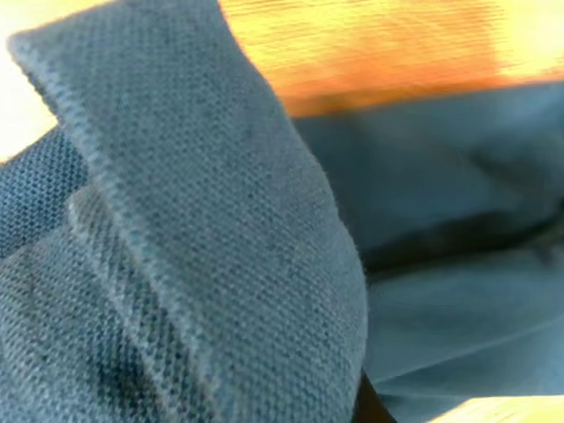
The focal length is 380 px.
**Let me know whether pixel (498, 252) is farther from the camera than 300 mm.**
no

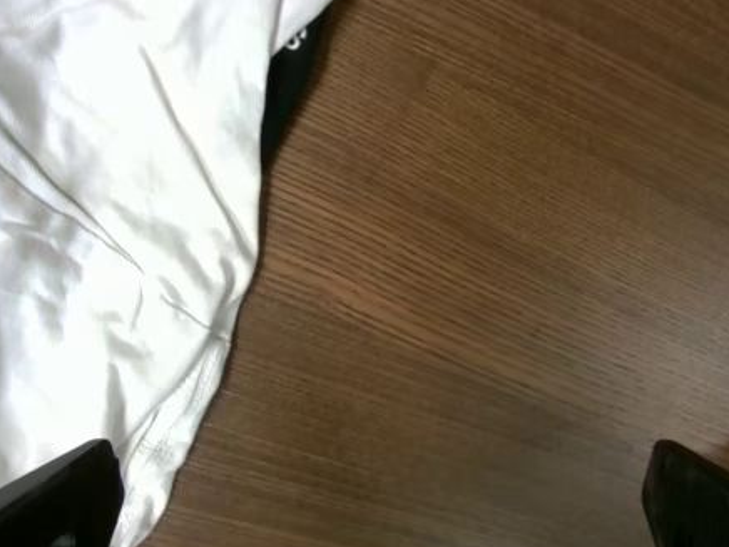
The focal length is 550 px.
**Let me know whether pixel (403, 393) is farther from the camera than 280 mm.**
no

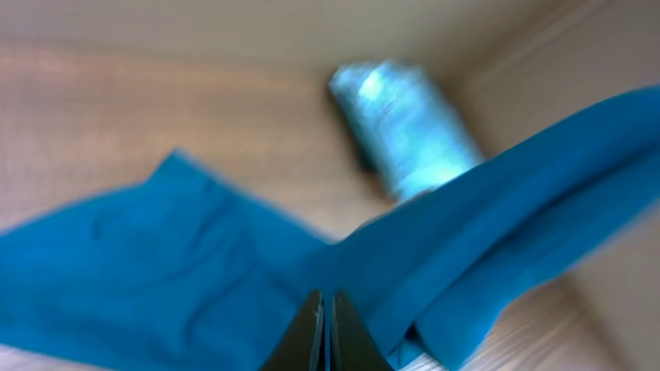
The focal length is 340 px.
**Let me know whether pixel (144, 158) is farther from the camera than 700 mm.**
no

